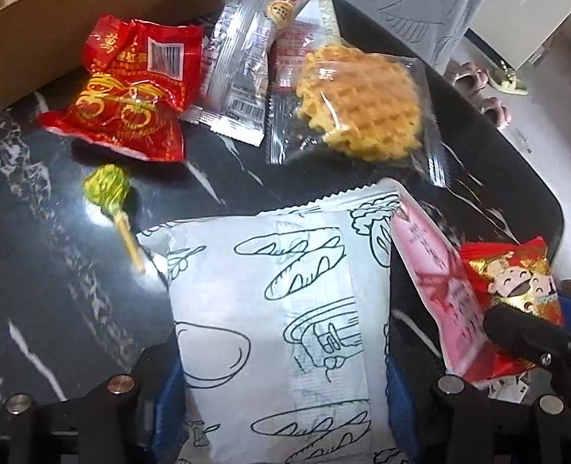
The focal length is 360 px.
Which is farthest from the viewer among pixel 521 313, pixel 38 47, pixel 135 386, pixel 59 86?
pixel 59 86

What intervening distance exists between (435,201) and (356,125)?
7.7 cm

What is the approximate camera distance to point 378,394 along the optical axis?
3.56 inches

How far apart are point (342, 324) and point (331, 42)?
0.745 ft

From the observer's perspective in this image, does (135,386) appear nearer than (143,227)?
Yes

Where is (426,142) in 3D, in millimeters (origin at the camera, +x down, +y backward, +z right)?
(-60, -229, 96)

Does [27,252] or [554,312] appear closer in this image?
[554,312]

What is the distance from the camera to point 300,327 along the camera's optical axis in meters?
0.092

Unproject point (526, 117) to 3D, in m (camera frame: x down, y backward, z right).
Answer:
(-0.486, -1.254, 1.049)

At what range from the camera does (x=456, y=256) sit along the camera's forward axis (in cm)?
21.7

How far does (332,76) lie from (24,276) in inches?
9.08

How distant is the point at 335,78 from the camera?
8.34 inches

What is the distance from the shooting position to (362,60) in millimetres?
219

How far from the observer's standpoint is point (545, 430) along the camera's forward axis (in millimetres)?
54

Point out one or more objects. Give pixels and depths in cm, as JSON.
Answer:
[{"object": "pink packet", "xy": [436, 281], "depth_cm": 20.7}, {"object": "green lollipop", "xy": [110, 193], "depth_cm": 18.0}, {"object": "white packet", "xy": [284, 329], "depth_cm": 9.2}, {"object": "silver packet", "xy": [242, 58], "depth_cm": 19.6}, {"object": "wrapped waffle", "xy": [360, 105], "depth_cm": 20.8}, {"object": "red packet", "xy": [131, 99], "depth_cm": 18.5}]

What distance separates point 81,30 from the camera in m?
0.189

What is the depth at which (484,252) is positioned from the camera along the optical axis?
15.1cm

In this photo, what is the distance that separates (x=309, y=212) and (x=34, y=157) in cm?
20.5
